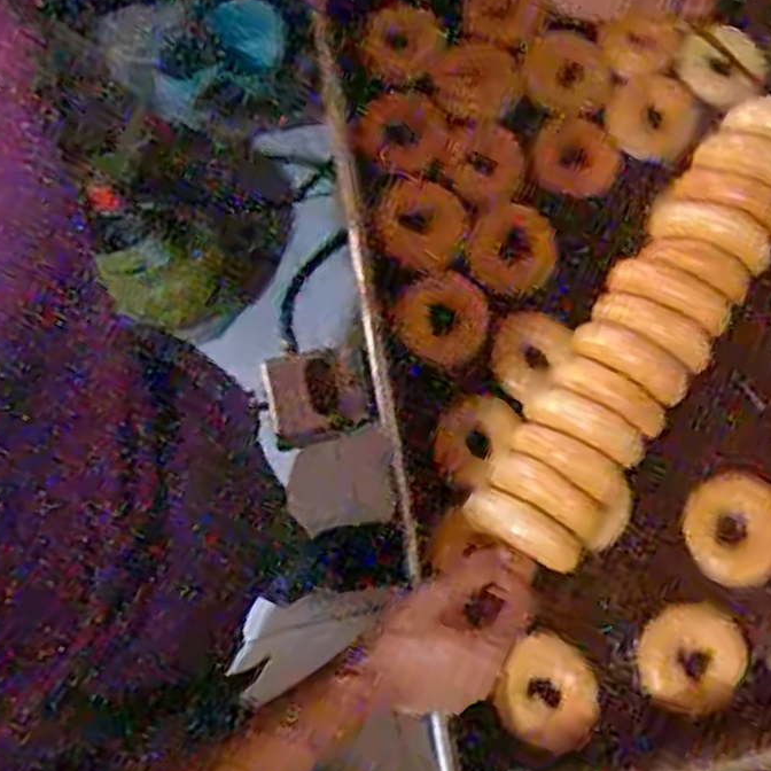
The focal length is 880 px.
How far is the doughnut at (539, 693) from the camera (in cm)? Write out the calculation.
Endpoints: (574, 647), (523, 742)
Real size ≈ 9.3 cm
Apparent size = √((574 − 523)² + (742 − 647)²) = 108 px
Depth = focal length × real size ÷ apparent size = 880 × 9.3 ÷ 108 = 75.8 cm
